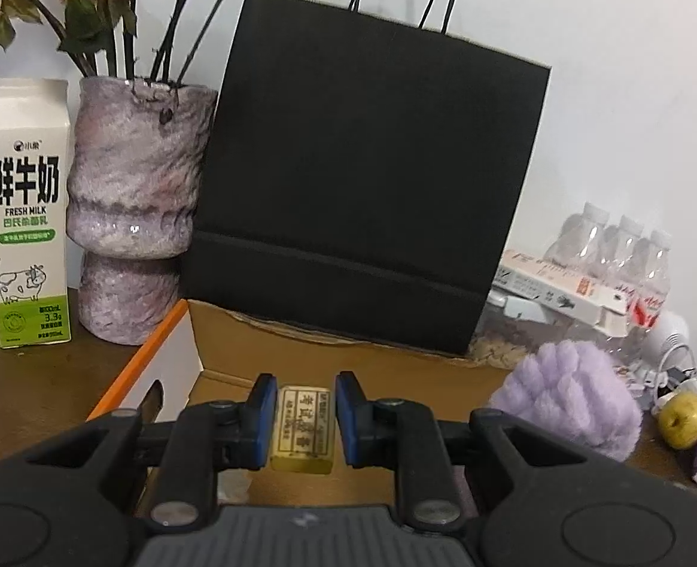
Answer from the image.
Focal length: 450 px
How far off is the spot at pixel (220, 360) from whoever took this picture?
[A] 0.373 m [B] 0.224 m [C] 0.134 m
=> [A]
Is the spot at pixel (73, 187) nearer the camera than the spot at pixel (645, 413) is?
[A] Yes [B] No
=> [A]
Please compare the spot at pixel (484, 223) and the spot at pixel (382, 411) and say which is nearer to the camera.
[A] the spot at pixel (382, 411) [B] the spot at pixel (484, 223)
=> [A]
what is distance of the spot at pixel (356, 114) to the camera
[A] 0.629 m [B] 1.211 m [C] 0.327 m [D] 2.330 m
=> [C]
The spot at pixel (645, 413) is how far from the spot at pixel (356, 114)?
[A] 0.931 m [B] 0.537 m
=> [B]
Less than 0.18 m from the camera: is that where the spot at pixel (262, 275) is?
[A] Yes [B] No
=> [B]
